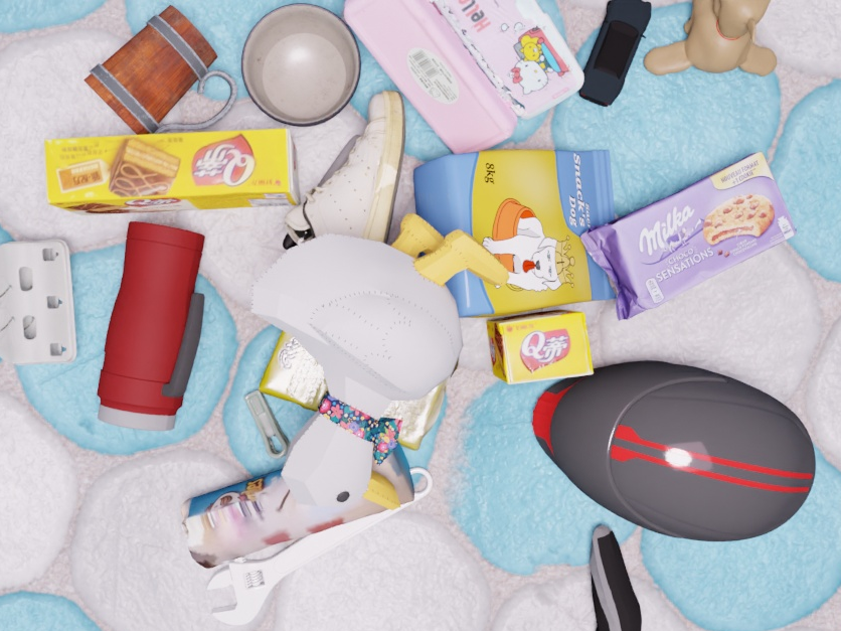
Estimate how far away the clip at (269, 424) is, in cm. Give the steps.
Edges: (253, 390), (282, 457)
True size parallel to the image plane ≈ 7.5 cm
Size in the image = √((282 - 253)² + (457 - 390)²) = 73 px
Focal length ≈ 920 px
Depth = focal length × true size / size in the image = 920 × 7.5 / 73 = 94.5 cm
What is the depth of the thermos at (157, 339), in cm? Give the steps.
Edges: (173, 226), (133, 429)
True size parallel to the image plane ≈ 20.5 cm
Size in the image = √((173 - 133)² + (429 - 226)²) = 207 px
Depth = focal length × true size / size in the image = 920 × 20.5 / 207 = 91.1 cm
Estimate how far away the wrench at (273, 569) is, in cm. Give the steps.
Edges: (211, 614), (417, 466)
True size parallel to the image plane ≈ 26.8 cm
Size in the image = √((417 - 211)² + (614 - 466)²) = 254 px
Depth = focal length × true size / size in the image = 920 × 26.8 / 254 = 97.1 cm
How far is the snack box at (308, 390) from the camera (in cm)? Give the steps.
Edges: (267, 365), (437, 419)
True size parallel to the image plane ≈ 18.3 cm
Size in the image = √((437 - 267)² + (419 - 365)²) = 178 px
Depth = focal length × true size / size in the image = 920 × 18.3 / 178 = 94.6 cm
